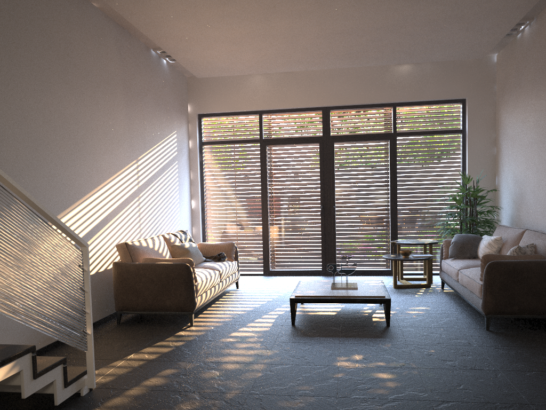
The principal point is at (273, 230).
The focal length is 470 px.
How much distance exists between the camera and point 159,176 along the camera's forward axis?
276 inches

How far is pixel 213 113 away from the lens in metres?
8.39

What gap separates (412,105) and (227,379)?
19.7 ft

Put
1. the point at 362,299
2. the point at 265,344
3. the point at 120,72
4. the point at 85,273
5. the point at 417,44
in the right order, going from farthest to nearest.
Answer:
the point at 417,44 > the point at 120,72 > the point at 362,299 > the point at 265,344 > the point at 85,273

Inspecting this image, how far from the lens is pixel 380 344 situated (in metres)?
4.27

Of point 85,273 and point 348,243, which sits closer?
point 85,273

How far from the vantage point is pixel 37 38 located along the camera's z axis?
14.0ft

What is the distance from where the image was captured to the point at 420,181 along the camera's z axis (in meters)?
8.00

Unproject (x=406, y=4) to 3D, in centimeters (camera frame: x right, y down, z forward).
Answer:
(145, -247, 514)

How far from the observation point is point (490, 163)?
7.65 meters

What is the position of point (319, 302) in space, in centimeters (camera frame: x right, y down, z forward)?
(49, 75, 496)

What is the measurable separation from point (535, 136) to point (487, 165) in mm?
1605

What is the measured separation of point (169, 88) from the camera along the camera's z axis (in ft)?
24.5

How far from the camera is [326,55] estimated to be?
6.88 metres

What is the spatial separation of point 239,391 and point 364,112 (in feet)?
19.6

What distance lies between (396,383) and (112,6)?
4.61m

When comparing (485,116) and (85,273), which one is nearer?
(85,273)

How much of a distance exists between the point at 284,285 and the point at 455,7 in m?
4.37

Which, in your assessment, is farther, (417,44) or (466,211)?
(466,211)

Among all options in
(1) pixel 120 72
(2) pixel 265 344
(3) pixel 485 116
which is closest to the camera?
(2) pixel 265 344

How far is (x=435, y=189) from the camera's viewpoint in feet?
26.2

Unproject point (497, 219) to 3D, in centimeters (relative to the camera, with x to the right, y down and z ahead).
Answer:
(362, -18, 760)

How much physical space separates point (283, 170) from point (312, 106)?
119cm
